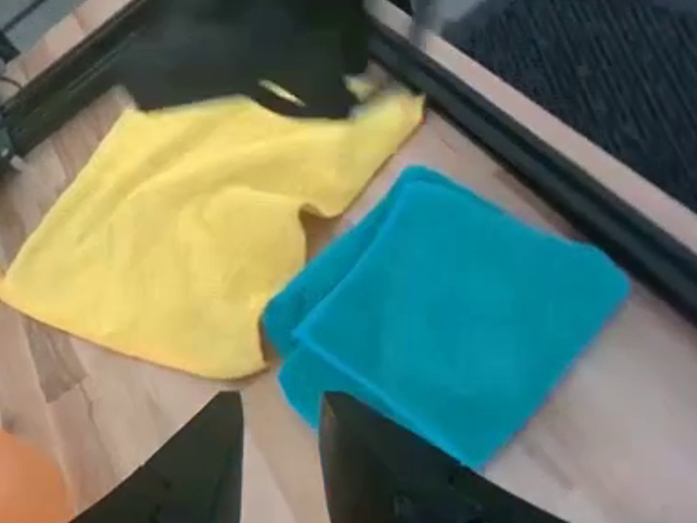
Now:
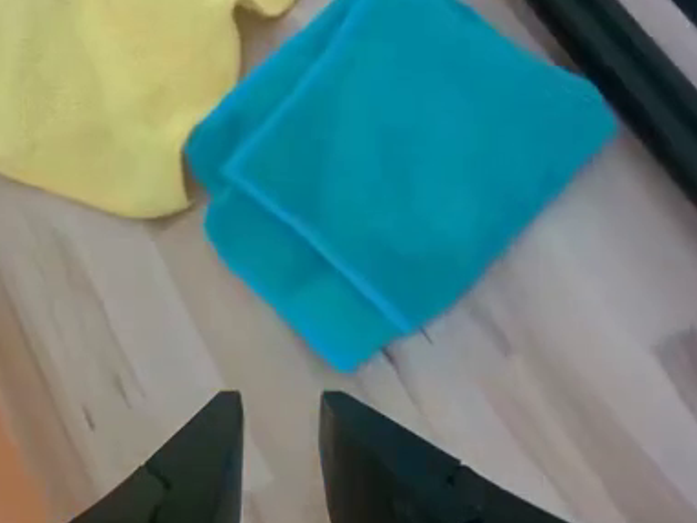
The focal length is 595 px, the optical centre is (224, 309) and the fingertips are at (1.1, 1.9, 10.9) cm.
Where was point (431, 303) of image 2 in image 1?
[489, 442]
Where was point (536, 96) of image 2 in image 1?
[554, 264]
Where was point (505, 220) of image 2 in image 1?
[545, 368]
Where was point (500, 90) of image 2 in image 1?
[522, 261]
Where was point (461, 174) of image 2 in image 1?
[500, 330]
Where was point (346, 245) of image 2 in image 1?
[404, 392]
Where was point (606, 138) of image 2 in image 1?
[622, 295]
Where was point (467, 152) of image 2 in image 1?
[502, 312]
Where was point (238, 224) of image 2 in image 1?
[308, 378]
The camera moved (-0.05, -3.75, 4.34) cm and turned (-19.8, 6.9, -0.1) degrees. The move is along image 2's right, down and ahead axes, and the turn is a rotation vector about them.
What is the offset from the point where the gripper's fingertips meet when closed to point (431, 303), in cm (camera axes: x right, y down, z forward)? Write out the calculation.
Match in image 1: (489, 442)
Lens distortion: small
Without the rotation = (489, 442) rotated by (19.8, -6.9, 0.1) degrees = (403, 233)
Parallax in y = 233 − 303 = -70 px
Pixels from centre = 233 − 309 = -76 px
Depth = (focal length × move down − pixels from centre × move ahead) / parallax = (595 × (-3.75) − (-76) × 4.34) / (-70) = (-2231.25 − (-329.84)) / (-70) = -1901.41 / (-70) = 27.2 cm
Right of the camera = (x − centre x) × depth / focal length = (431 − 224) × 27.2 / 595 = 9.5 cm
Down from the camera = (y − centre y) × depth / focal length = (303 − 309) × 27.2 / 595 = -0.3 cm
From the fingertips = (right, down, depth) − fingertips = (9.5, -0.3, 27.2) − (1.1, 1.9, 10.9) = (8.4, -2.2, 16.3) cm
Between the fingers? no
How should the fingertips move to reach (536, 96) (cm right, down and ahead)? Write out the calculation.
Match in image 1: (554, 264)
Lens distortion: small
Without the rotation = (554, 264) rotated by (19.8, -6.9, 0.1) degrees = (490, 53)
Parallax in x = 490 − 536 = -46 px
Pixels from centre = 490 − 224 = 266 px
Depth = (focal length × move right − pixels from centre × move ahead) / parallax = (595 × (-0.05) − 266 × 4.34) / (-46) = (-29.75 − 1154.44) / (-46) = -1184.19 / (-46) = 25.7 cm
Right of the camera ≈ 13.7 cm
Down from the camera ≈ -9.3 cm
From the fingertips = (right, down, depth) − fingertips = (13.7, -9.3, 25.7) − (1.1, 1.9, 10.9) = (12.6, -11.2, 14.8) cm
Between the fingers? no
